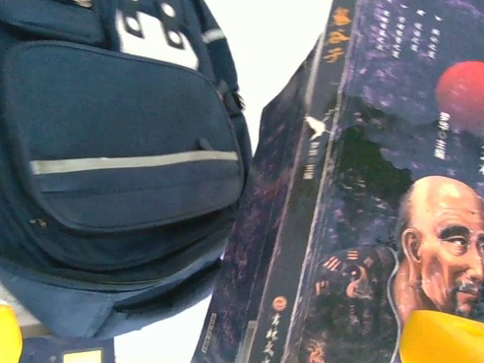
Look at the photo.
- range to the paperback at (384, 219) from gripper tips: 90 mm.
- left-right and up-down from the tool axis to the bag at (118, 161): Left: 76 mm, then down: 48 mm.
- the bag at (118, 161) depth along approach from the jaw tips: 221 mm.
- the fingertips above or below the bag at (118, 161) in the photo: Below.
